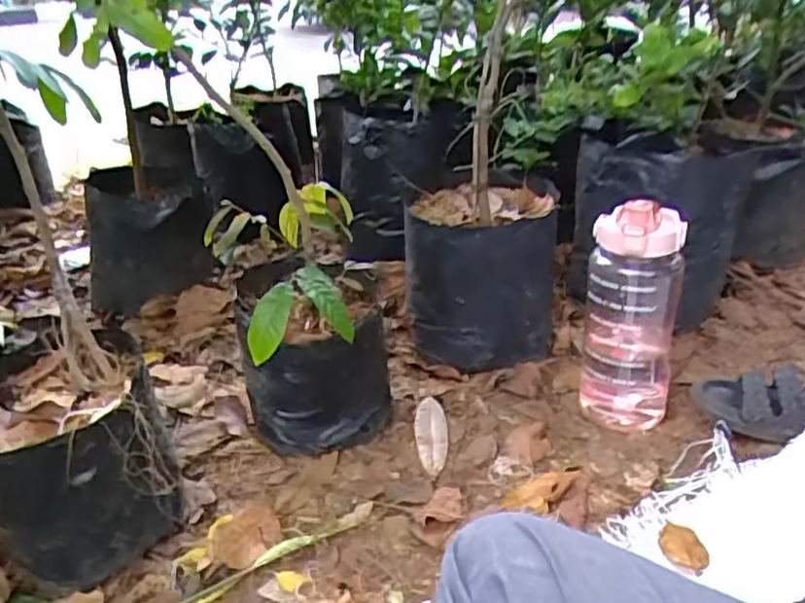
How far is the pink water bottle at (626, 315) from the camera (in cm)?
88.5
